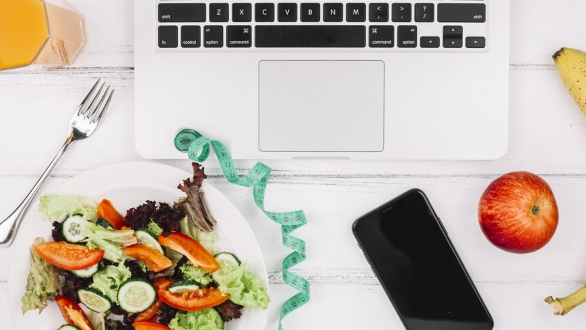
Operator: Say the depth of the glass of orange juice. Give it in centimetres.
Robot: 51.8 centimeters.
Operator: Longest visible extent of the spacebar key near x=309, y=36 in centimetres?
Robot: 9.2 centimeters.
